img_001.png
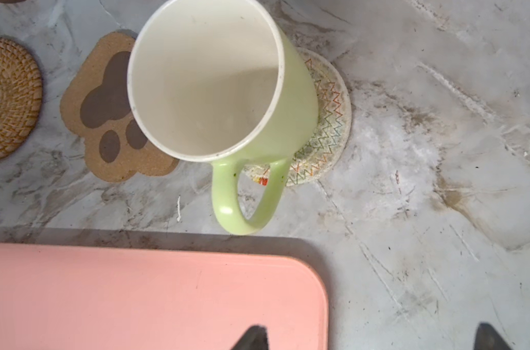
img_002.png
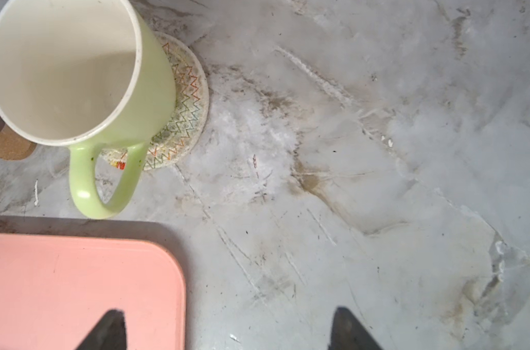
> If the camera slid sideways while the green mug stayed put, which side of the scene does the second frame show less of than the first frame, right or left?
left
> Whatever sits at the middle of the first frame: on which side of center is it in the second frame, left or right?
left
